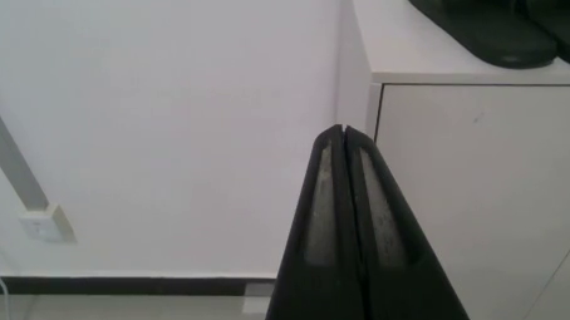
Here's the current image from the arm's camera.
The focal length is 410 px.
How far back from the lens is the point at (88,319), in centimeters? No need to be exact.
90 cm
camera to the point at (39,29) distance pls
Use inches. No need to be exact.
22 in
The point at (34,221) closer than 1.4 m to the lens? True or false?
true
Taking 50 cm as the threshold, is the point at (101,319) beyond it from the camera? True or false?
true
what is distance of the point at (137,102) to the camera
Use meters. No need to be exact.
0.62 m
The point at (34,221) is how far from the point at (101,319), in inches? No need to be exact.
11 in
